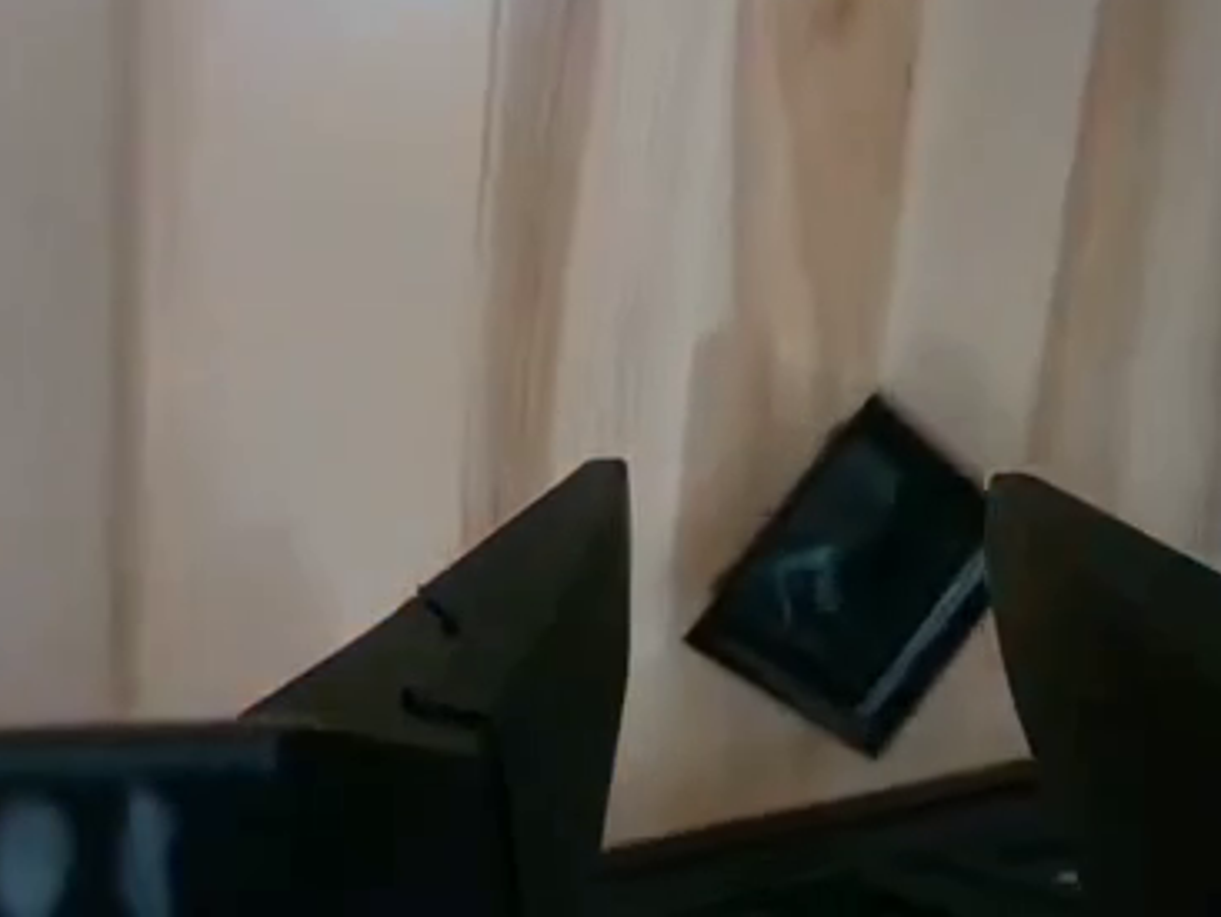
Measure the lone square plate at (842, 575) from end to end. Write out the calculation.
Real size ~ 6.4 cm
Edges: (775, 697), (954, 464)
Size in the image = sqrt((954 - 775)**2 + (697 - 464)**2) = 294 px
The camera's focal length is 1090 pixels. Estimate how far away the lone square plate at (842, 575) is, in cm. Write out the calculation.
Depth = focal length * real size / size in the image = 1090 * 6.4 / 294 = 23.7 cm
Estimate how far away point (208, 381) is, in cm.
17.7
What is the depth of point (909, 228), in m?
0.226
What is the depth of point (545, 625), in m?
0.071
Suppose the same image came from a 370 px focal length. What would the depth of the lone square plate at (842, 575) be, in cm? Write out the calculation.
Depth = focal length * real size / size in the image = 370 * 6.4 / 294 = 8.1 cm
